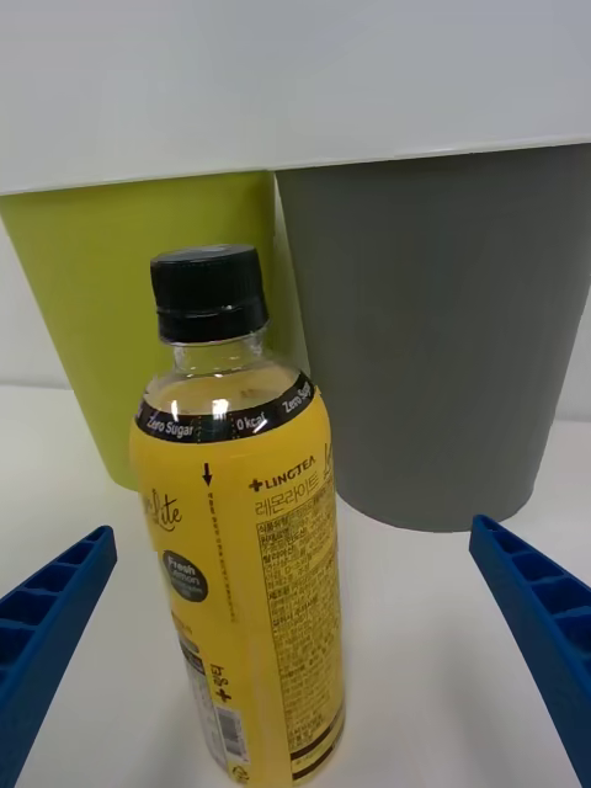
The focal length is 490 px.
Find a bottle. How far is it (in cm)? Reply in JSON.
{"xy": [239, 541], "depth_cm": 13.3}
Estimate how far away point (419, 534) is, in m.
0.322
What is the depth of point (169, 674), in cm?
24.2
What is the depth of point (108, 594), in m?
0.294
